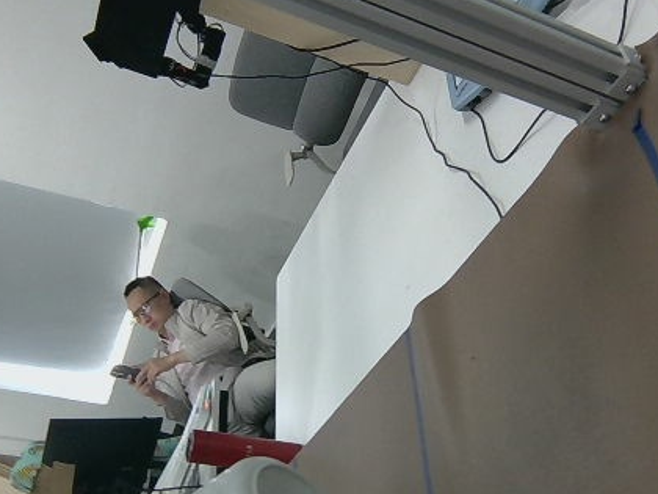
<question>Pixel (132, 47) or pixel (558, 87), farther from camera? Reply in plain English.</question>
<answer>Of pixel (132, 47) and pixel (558, 87), the one sitting further away is pixel (132, 47).</answer>
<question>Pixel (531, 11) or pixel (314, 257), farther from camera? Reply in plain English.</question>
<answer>Of pixel (531, 11) and pixel (314, 257), the one sitting further away is pixel (314, 257).</answer>
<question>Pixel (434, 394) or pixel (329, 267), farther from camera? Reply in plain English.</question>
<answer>Of pixel (434, 394) and pixel (329, 267), the one sitting further away is pixel (329, 267).</answer>
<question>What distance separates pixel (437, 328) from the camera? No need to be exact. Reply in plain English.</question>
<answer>The distance between the lens and pixel (437, 328) is 82 cm.</answer>
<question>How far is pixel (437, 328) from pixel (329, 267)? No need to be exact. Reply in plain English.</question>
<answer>A string stretched from pixel (437, 328) to pixel (329, 267) would measure 73 cm.</answer>
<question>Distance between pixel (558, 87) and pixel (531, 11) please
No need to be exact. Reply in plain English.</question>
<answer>The distance from pixel (558, 87) to pixel (531, 11) is 7 cm.</answer>
